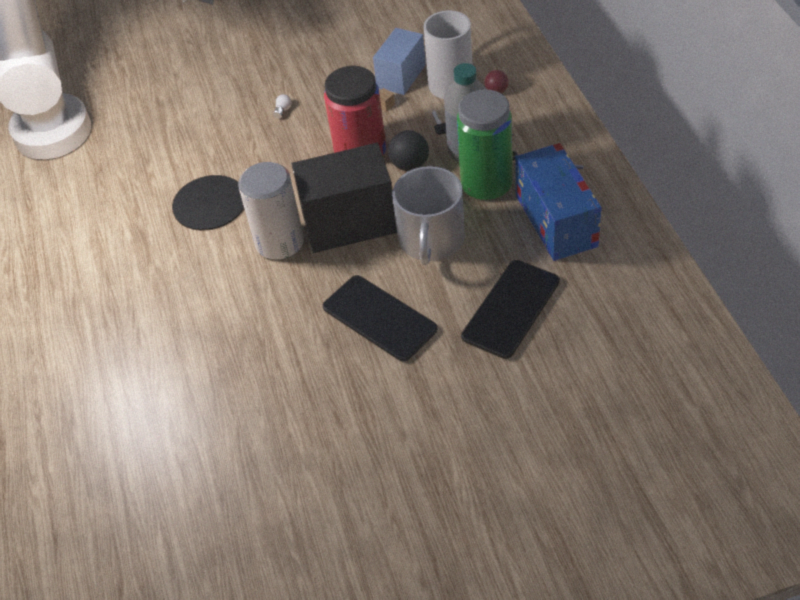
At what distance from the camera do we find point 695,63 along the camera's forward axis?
1656 mm

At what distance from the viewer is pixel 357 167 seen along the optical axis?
143.9 centimetres

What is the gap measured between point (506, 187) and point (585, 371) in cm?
30.7

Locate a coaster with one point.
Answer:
(208, 203)

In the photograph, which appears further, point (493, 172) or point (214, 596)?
point (493, 172)

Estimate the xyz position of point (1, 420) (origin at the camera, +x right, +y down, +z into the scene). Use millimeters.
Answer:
(-482, 146, 1355)

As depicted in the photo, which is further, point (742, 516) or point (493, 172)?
point (493, 172)

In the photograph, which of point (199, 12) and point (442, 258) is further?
point (199, 12)

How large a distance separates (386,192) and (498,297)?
0.20 meters

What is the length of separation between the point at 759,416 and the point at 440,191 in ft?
1.62

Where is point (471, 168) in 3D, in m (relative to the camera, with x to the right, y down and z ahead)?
(0.094, -0.173, 1.473)

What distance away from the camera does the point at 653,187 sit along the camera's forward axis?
1.96 m

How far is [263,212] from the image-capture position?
140.8 centimetres

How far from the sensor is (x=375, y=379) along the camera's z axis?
1347 millimetres

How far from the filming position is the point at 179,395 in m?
1.36

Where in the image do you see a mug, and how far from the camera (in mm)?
(446, 48), 1582 mm

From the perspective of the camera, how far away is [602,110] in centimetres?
208.4

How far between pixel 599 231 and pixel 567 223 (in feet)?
0.18

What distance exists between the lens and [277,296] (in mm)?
1442
